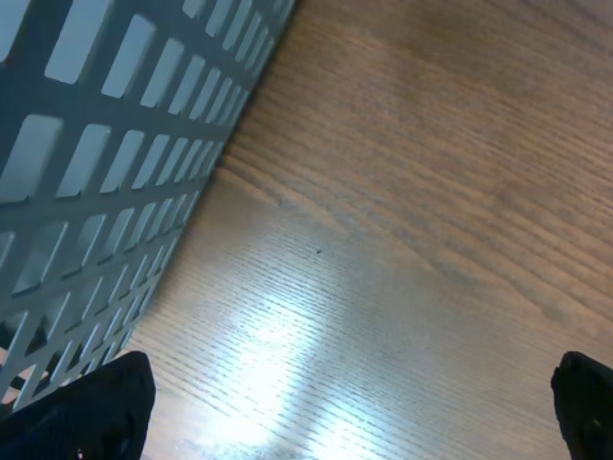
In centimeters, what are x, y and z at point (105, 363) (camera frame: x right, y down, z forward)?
(-13.1, 8.8, 28.5)

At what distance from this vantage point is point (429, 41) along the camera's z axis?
0.296 metres

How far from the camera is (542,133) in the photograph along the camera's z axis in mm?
288

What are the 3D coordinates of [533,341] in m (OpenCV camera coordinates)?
(0.176, 0.087, 0.304)

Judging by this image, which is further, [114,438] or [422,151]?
[422,151]

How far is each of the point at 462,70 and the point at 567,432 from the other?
27.3 cm

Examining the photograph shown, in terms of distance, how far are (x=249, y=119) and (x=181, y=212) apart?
0.093m

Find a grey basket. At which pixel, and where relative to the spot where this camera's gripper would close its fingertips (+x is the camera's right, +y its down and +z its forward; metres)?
(78, 166), offset (-0.082, -0.055, 0.047)

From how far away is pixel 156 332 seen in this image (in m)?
0.357

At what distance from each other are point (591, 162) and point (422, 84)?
13.8 centimetres

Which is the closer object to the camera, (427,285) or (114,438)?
(114,438)

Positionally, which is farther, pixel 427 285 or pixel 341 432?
pixel 341 432

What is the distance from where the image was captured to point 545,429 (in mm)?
309

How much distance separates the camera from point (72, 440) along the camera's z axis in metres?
0.078

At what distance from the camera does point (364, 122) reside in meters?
0.310

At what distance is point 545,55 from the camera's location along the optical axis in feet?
0.926

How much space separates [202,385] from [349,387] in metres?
0.123

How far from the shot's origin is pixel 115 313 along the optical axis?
0.255 metres
